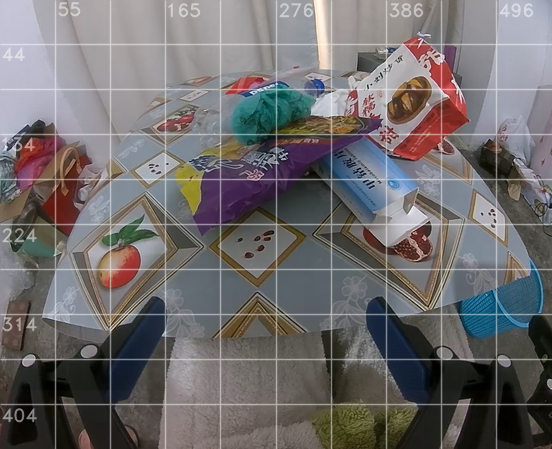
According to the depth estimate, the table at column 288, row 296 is eight inches from the camera.
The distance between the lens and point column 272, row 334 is seven inches.
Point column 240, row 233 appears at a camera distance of ten inches.
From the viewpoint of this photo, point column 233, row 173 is nine inches away.
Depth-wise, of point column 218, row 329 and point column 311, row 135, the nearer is point column 218, row 329.
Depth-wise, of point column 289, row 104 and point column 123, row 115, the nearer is point column 289, row 104.
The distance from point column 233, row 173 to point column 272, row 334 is six inches.
